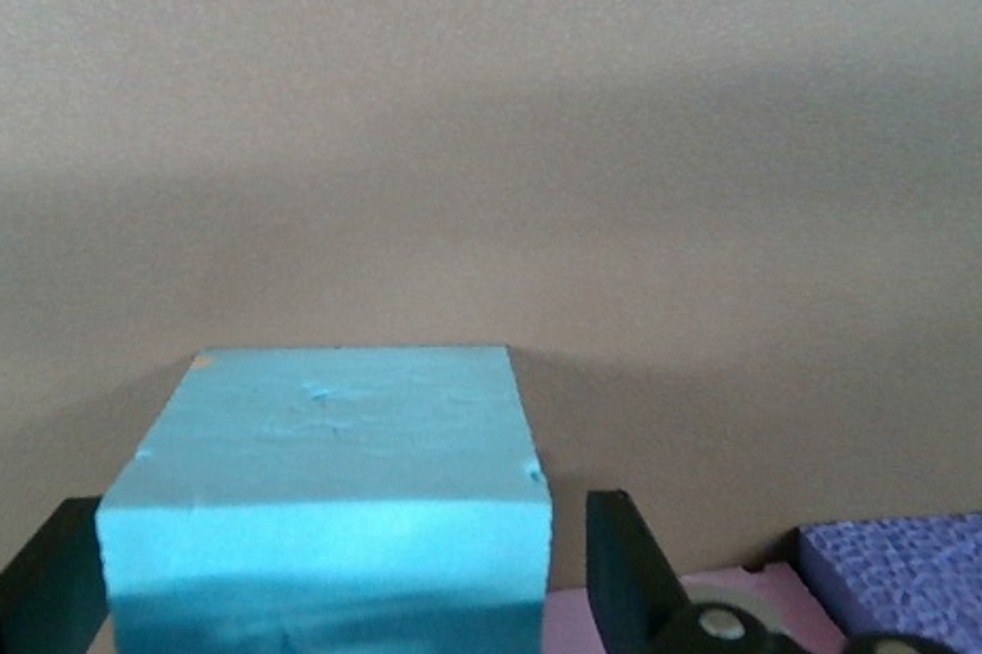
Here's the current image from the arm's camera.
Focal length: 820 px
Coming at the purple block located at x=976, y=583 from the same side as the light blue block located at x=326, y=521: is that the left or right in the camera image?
Left.
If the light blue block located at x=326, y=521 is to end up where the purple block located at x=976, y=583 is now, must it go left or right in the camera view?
Right.
